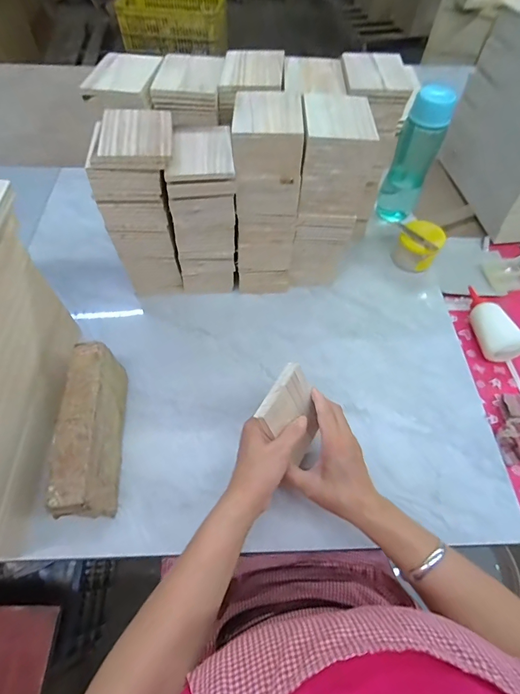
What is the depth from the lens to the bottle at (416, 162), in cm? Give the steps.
Opposite edges: (443, 85), (386, 221)
Real size parallel to the image plane ≈ 28.1 cm
Apparent size = √((443 - 386)² + (221 - 85)²) = 147 px
Focal length ≈ 360 px
Depth = focal length × real size / apparent size = 360 × 28.1 / 147 = 68.8 cm
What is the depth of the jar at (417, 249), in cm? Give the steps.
Opposite edges: (428, 221), (409, 271)
Real size parallel to the image plane ≈ 10.3 cm
Apparent size = √((428 - 409)² + (271 - 221)²) = 53 px
Depth = focal length × real size / apparent size = 360 × 10.3 / 53 = 70.0 cm
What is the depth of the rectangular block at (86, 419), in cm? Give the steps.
Opposite edges: (95, 341), (80, 516)
Real size parallel to the image plane ≈ 23.0 cm
Apparent size = √((95 - 80)² + (516 - 341)²) = 176 px
Depth = focal length × real size / apparent size = 360 × 23.0 / 176 = 47.0 cm
